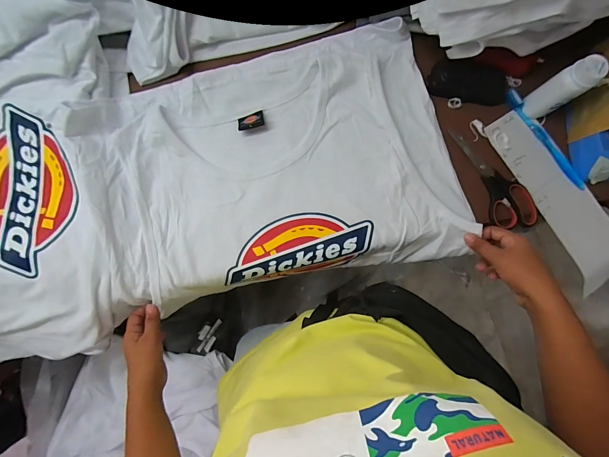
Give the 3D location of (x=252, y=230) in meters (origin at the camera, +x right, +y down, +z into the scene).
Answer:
(-0.078, 0.003, 0.451)

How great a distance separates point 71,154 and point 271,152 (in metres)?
0.283

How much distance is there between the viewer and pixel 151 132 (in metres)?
0.461

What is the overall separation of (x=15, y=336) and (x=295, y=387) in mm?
418

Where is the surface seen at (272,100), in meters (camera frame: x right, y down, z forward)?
(-0.050, -0.198, 0.467)

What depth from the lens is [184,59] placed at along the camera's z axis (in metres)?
0.464

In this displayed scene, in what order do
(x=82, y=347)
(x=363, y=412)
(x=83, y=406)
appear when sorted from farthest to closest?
(x=83, y=406) → (x=82, y=347) → (x=363, y=412)

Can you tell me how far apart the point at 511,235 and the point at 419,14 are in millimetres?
327

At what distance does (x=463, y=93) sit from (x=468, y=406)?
44.4cm

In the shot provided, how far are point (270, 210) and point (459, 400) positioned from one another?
0.331 metres

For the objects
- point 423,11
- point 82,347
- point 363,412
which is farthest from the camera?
point 82,347

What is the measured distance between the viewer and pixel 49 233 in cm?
42.0

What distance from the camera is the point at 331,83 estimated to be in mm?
456

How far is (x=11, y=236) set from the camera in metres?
0.418

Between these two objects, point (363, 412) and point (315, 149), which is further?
point (315, 149)

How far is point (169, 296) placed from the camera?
451mm

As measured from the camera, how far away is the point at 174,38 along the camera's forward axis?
442 mm

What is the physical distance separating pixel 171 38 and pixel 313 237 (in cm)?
35.7

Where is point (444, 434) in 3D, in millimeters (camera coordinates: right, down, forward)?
(81, 119, 174)

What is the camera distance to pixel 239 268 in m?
0.449

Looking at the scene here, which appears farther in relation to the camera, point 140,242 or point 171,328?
point 171,328

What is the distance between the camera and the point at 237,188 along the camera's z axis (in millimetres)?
452

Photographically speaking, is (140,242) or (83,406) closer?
(140,242)
